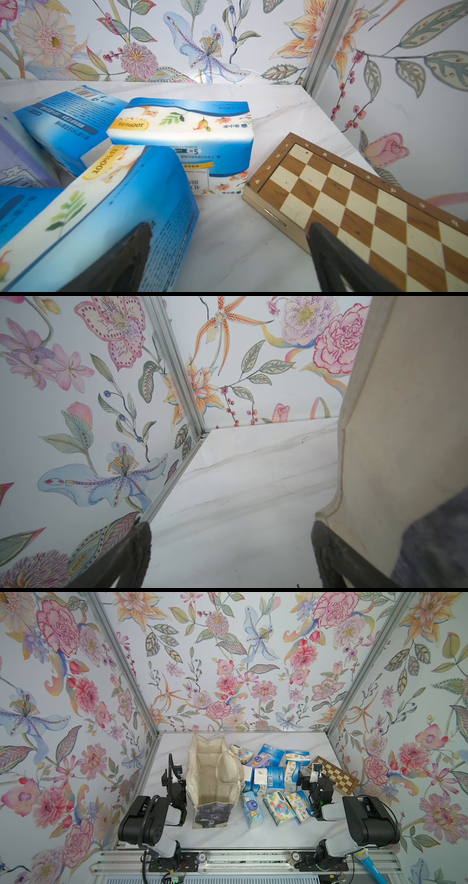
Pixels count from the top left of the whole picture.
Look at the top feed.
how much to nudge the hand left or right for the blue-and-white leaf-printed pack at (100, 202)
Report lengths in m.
left by 0.066
